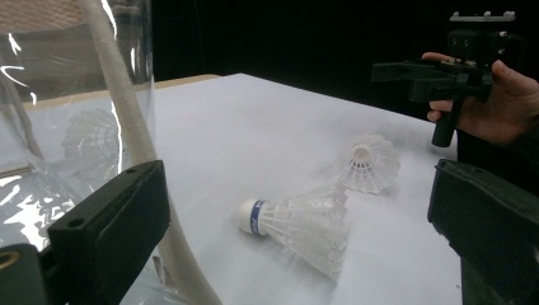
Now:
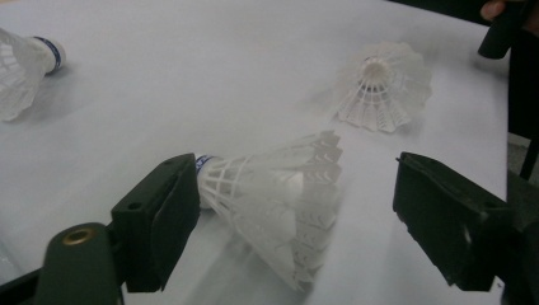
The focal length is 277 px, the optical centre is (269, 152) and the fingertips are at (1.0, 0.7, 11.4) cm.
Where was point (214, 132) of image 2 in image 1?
[254, 191]
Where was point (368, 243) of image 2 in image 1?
[369, 260]
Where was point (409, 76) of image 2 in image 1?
[385, 156]
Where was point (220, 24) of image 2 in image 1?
[247, 118]
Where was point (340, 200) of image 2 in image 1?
[347, 232]
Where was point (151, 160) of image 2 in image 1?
[215, 207]
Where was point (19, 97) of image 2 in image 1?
[113, 164]
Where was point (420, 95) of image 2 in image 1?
[393, 168]
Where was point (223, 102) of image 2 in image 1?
[257, 171]
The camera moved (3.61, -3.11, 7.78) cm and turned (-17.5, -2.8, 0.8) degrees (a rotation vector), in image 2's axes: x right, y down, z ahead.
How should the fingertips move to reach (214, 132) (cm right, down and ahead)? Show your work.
Match in image 1: (254, 191)
Lens distortion: small
Corrected for the turn = (254, 191) rotated by (17.5, 2.8, -0.8) degrees = (268, 106)
Disparity in x = 268 - 214 = 54 px
Pixels from centre = 268 - 269 = -1 px
Depth = (focal length * move right - pixels from centre * move ahead) / disparity = (277 * 3.61 - (-1) * 7.78) / 54 = (999.97 - (-7.78)) / 54 = 1007.75 / 54 = 18.7 cm
Right of the camera = (x - centre x) * depth / focal length = (214 - 269) * 18.7 / 277 = -3.7 cm
Down from the camera = (y - centre y) * depth / focal length = (132 - 152) * 18.7 / 277 = -1.4 cm
From the fingertips = (right, down, depth) - fingertips = (-3.7, -1.4, 18.7) - (1.0, 0.7, 11.4) = (-4.7, -2.1, 7.3) cm
Would closing now pinch that exact spot? no
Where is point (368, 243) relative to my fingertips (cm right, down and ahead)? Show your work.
Match in image 1: (369, 260)
Lens distortion: small
Corrected for the turn = (369, 260) rotated by (17.5, 2.8, -0.8) degrees = (378, 170)
Disparity in y = 170 - 243 = -73 px
Pixels from centre = 170 - 152 = 18 px
Depth = (focal length * move down - pixels from centre * move ahead) / disparity = (277 * (-3.11) - 18 * 7.78) / (-73) = (-861.47 - 140.04) / (-73) = -1001.51 / (-73) = 13.7 cm
Right of the camera = (x - centre x) * depth / focal length = (368 - 269) * 13.7 / 277 = 4.9 cm
Down from the camera = (y - centre y) * depth / focal length = (243 - 152) * 13.7 / 277 = 4.5 cm
From the fingertips = (right, down, depth) - fingertips = (4.9, 4.5, 13.7) - (1.0, 0.7, 11.4) = (3.9, 3.8, 2.3) cm
Would closing now pinch that exact spot? no
